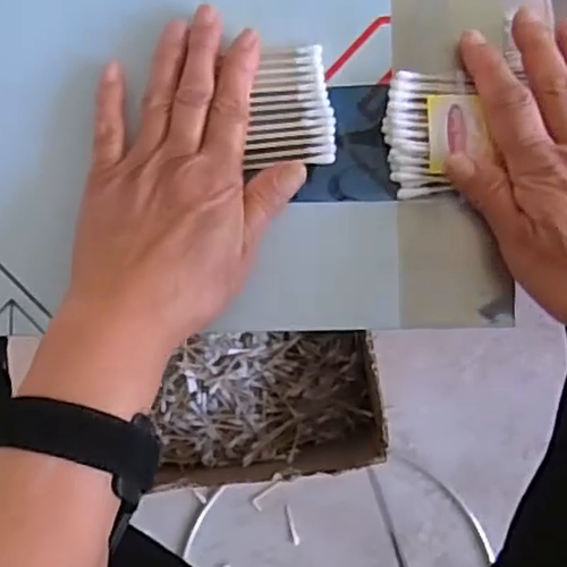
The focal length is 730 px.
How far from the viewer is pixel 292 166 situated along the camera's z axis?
1.170 ft

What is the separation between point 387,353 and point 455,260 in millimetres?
473

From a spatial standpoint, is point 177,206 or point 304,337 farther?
point 304,337

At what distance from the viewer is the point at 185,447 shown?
74.6cm

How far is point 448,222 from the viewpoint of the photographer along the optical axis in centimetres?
37.7

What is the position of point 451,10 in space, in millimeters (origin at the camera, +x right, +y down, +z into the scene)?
(86, -139, 369)

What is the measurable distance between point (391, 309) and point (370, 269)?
23mm

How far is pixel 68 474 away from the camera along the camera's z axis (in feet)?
0.919

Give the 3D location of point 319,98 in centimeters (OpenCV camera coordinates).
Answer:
(1.8, -9.5, 37.2)

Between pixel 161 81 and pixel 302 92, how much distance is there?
72mm

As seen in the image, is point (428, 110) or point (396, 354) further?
point (396, 354)

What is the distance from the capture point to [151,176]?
1.152 ft

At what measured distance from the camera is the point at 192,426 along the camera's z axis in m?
0.737

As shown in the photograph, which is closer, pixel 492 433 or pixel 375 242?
pixel 375 242

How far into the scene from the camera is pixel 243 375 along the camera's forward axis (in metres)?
0.732

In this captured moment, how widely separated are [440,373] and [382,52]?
0.519 m

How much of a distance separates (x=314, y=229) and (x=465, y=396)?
19.74 inches

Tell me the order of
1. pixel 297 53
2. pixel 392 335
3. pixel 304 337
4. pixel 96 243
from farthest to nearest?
pixel 392 335
pixel 304 337
pixel 297 53
pixel 96 243

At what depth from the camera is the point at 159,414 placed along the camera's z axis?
74.1cm

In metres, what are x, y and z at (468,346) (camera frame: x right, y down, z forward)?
(0.204, 0.068, 0.822)

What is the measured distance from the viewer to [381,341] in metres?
0.844

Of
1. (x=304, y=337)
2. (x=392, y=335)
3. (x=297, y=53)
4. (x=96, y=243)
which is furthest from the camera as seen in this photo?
(x=392, y=335)

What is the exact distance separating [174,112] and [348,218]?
104 mm
